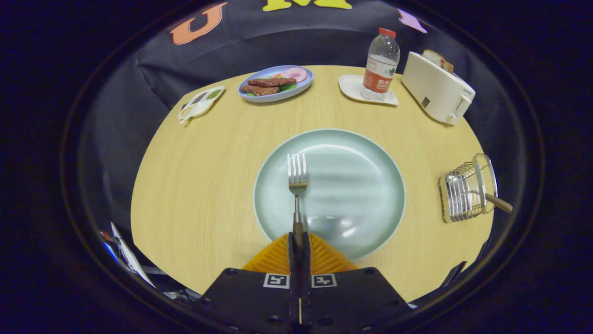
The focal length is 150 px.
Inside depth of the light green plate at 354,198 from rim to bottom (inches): 0.9
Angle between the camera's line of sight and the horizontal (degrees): 64
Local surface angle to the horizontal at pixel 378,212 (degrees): 8
